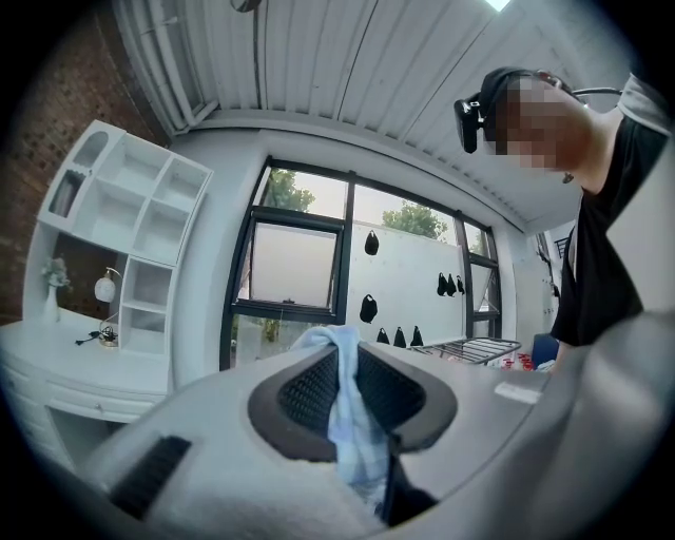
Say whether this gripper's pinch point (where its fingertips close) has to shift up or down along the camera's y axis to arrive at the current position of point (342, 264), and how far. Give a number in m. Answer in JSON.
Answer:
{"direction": "up", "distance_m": 0.079}

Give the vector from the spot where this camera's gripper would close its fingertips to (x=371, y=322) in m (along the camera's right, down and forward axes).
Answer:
(0.269, 0.450, 1.286)

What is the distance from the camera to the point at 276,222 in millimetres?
1332

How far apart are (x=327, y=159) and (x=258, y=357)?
1.962 metres

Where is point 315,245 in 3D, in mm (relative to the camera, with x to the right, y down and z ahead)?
(-236, -203, 1446)

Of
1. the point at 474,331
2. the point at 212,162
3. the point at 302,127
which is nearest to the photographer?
the point at 212,162

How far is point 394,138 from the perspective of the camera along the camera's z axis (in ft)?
4.520

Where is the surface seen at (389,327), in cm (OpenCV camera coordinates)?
(45.8, 57.4, 142.4)

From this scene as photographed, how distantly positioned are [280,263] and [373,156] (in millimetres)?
1372

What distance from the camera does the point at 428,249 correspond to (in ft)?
5.635

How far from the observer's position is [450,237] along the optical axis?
6.139 ft

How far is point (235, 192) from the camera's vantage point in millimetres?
998

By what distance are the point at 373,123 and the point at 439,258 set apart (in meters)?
1.652

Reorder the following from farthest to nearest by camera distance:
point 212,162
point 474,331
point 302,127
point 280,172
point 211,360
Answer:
point 474,331 → point 280,172 → point 302,127 → point 212,162 → point 211,360

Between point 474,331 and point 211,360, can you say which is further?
point 474,331

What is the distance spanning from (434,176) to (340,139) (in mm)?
1140

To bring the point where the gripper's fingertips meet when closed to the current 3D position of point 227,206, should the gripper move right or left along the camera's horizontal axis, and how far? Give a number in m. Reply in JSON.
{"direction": "left", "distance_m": 0.833}

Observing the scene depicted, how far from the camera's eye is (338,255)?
1.382 metres

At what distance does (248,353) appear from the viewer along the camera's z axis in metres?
1.132

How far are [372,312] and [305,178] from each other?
59.25 inches

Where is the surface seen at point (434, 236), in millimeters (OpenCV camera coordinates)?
(1142, -377, 1789)

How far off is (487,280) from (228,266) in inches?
126.28

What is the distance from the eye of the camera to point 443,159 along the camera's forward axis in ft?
4.911

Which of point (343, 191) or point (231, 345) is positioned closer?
point (231, 345)

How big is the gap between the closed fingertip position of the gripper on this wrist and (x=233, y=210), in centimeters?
128.9

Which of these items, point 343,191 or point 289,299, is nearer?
point 289,299

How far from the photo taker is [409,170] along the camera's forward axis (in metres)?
1.474
